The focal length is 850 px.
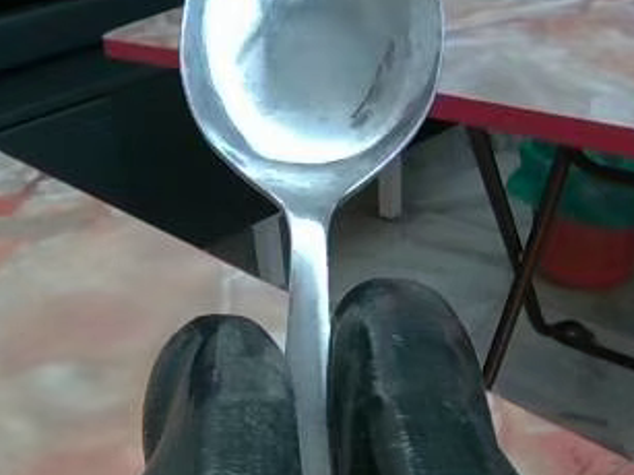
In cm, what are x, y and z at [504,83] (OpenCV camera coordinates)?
(12.1, -9.9, 56.2)

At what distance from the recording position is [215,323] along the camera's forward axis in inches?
3.60

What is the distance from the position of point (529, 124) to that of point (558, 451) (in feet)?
0.98

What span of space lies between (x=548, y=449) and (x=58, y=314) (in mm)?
208

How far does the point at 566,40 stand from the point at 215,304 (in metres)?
0.40

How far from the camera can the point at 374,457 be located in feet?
0.23

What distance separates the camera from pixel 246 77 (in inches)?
5.05

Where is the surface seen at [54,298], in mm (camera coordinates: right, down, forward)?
(-118, 27, 364)

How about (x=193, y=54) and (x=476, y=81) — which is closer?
(x=193, y=54)

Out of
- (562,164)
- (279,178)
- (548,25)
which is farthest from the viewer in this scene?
(562,164)

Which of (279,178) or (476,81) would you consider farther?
(476,81)

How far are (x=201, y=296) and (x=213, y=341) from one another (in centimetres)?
27.2

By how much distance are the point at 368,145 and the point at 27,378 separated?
0.759 feet

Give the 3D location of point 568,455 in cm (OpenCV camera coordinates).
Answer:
(7.7, 6.7, 25.7)

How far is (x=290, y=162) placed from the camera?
125mm

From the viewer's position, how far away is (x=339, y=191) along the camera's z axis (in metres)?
0.12

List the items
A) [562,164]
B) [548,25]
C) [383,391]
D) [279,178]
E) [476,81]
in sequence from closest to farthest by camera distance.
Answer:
[383,391] < [279,178] < [476,81] < [548,25] < [562,164]

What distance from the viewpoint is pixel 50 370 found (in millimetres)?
314

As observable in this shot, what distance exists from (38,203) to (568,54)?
1.239 ft

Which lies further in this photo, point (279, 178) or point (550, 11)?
point (550, 11)

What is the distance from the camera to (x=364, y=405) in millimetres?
78

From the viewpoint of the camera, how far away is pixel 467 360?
3.44 inches

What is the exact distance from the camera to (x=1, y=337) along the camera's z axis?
338mm
